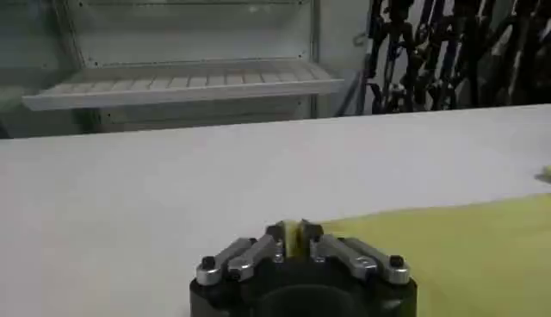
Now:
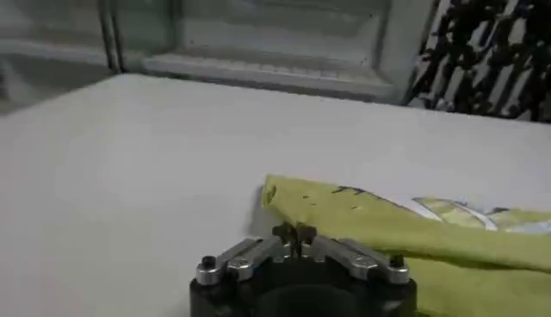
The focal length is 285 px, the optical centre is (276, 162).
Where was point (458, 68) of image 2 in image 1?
[401, 49]
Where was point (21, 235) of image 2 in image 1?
out of view
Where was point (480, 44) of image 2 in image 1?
[422, 20]
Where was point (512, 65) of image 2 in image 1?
[449, 38]
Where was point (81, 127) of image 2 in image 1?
out of view
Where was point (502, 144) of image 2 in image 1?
[517, 149]
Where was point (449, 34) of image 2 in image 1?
[386, 15]
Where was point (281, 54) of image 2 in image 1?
[209, 61]
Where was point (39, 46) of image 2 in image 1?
out of view
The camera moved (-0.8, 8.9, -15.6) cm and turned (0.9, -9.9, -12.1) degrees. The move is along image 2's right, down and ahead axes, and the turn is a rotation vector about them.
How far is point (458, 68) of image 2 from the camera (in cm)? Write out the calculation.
In image 1: (401, 49)
Lens distortion: small
With the camera's turn undone = (401, 49) rotated by (-0.9, 9.9, 12.1) degrees = (488, 79)
Parallax in x = 488 - 458 = 30 px
Pixels from centre = 488 - 276 = 212 px
Depth = (focal length * move right - pixels from centre * move ahead) / parallax = (285 * (-0.8) - 212 * (-15.6)) / 30 = (-228 - (-3307.2)) / 30 = 3079.2 / 30 = 102.6 cm
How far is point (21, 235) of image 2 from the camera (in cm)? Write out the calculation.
In image 1: out of view, so can't triangulate
Depth by eye: about 20.7 cm
